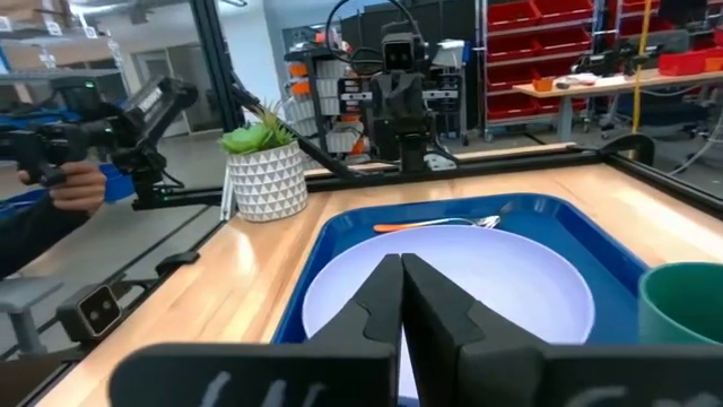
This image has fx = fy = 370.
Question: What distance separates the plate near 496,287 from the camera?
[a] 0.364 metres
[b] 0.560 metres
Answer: [a] 0.364 metres

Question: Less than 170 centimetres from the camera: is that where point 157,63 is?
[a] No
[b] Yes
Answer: [a] No

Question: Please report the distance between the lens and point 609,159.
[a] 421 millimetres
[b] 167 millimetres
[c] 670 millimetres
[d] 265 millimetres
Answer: [c] 670 millimetres

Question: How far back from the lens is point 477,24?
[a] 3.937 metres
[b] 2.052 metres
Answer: [a] 3.937 metres

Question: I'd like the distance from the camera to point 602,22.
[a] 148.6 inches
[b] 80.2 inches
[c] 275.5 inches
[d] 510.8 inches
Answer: [a] 148.6 inches

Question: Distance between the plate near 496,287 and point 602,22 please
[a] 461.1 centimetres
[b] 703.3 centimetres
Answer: [a] 461.1 centimetres

